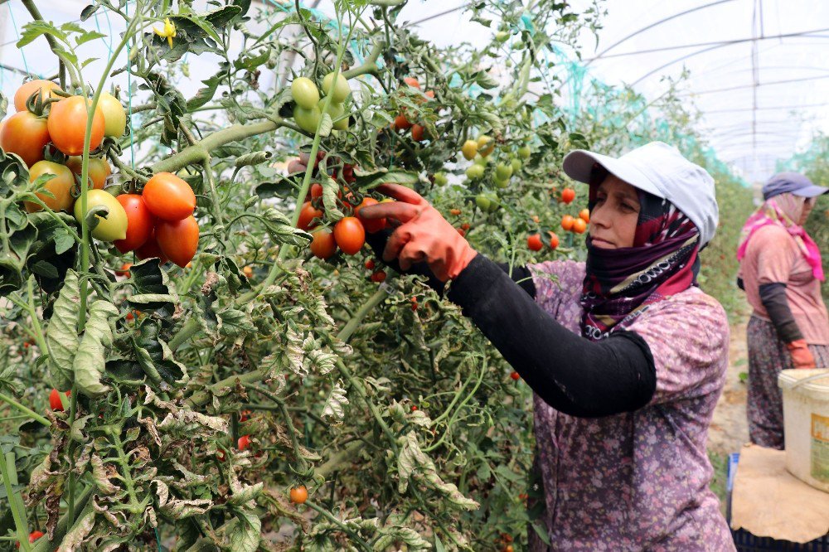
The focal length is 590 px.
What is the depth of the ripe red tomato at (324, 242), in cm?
100.1
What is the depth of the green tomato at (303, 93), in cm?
85.9
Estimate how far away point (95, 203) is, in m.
0.59
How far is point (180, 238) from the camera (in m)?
0.69
